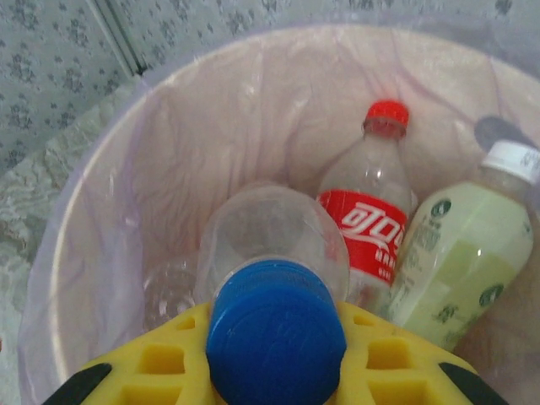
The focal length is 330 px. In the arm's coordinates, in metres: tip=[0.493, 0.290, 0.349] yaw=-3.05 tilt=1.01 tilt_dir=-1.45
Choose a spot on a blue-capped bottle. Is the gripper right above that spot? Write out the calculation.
Blue-capped bottle: at (273, 278)
Spot straight below the gripper: (274, 327)
Gap right in the picture ≈ 0.001 m
Gap up in the picture ≈ 0.004 m
Picture right, in the arm's axes = (cos(yaw), sin(yaw)) = (cos(-3.05), sin(-3.05)) = (-0.996, -0.091)
Picture up, in the arm's axes = (-sin(yaw), cos(yaw)) = (0.091, -0.996)
Move = gap right · picture right + gap up · picture up = 0.001 · (-0.996, -0.091) + 0.004 · (0.091, -0.996) = (-0.001, -0.004) m
Target = tip + move = (0.493, 0.290) + (-0.001, -0.004) = (0.492, 0.286) m
Distance to move = √((-0.001)² + (-0.004)²) = 0.004 m
Lined up (within 0.02 m)? 0.004 < 0.02, so yes
